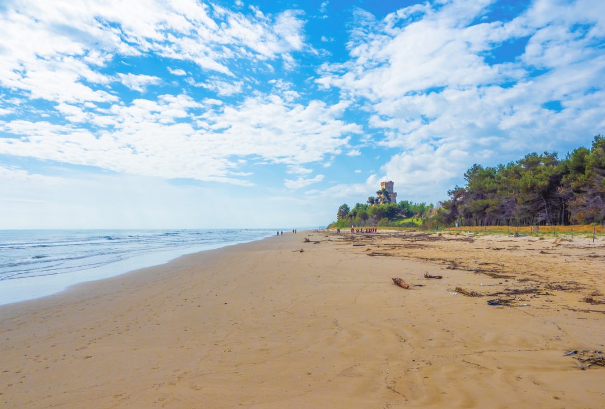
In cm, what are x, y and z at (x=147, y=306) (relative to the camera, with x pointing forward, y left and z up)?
(780, 398, -263)

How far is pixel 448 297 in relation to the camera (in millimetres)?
7504

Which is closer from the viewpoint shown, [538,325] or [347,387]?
[347,387]

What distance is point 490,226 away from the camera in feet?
160

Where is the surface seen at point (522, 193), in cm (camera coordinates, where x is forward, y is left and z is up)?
(3988, -2895, 143)

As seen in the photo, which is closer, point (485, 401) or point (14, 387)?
point (485, 401)

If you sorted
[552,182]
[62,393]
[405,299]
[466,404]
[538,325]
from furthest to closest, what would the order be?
[552,182] > [405,299] > [538,325] > [62,393] > [466,404]

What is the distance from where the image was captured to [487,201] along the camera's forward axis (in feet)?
157

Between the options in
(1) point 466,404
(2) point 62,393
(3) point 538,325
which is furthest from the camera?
(3) point 538,325

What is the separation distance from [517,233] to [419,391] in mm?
30275

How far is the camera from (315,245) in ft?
103

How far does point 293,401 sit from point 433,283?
734 cm

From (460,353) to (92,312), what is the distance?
7.93 metres

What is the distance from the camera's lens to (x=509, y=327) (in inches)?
208

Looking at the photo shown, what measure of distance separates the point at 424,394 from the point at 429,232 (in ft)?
181

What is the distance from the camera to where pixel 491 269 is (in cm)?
1183

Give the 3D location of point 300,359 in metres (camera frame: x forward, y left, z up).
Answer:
(4.32, 0.03, -2.21)

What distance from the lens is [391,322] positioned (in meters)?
5.83

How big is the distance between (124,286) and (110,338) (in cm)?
618

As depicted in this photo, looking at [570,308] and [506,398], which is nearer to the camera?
[506,398]

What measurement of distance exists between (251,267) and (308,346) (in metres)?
10.7

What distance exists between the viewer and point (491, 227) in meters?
43.4

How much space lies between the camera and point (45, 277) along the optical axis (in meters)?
13.5
